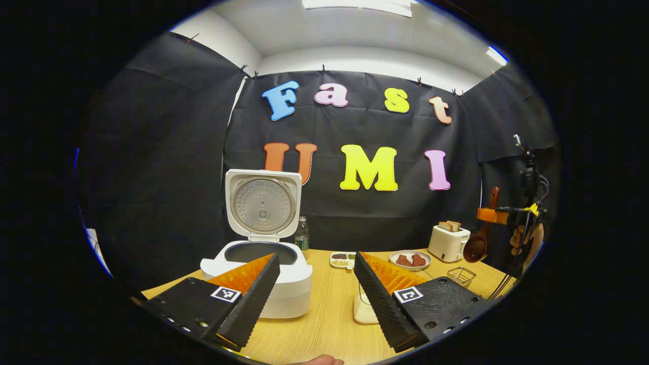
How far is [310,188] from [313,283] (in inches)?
21.54

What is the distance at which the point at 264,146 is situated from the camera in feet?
2.90

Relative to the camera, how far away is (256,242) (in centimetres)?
44.3

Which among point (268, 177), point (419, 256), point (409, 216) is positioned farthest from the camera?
point (409, 216)

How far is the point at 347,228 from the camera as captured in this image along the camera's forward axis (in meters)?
0.83

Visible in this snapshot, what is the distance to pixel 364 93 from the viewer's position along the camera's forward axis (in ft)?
2.81

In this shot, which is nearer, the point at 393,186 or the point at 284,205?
the point at 284,205

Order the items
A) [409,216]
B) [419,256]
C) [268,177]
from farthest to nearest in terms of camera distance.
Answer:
[409,216]
[419,256]
[268,177]

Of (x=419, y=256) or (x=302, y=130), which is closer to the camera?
(x=419, y=256)

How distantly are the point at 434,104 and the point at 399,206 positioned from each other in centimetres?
84.1

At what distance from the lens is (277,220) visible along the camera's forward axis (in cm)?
48.2

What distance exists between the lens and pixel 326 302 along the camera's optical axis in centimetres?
32.4

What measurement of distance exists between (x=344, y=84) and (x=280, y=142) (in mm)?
609

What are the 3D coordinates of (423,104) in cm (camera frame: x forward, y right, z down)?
(81.4, 66.8, -61.2)

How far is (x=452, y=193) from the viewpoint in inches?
29.75

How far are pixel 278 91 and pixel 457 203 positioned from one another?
4.601 ft

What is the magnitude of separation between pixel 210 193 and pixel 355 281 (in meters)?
0.84

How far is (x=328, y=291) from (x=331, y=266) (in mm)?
175

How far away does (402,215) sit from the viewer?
811mm

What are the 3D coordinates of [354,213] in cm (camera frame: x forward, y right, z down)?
(83.6, 16.2, 17.2)

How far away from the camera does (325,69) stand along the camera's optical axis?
893mm

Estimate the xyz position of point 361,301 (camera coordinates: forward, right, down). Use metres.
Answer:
(0.318, 0.100, 0.357)

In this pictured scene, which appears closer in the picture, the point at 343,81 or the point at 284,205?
the point at 284,205
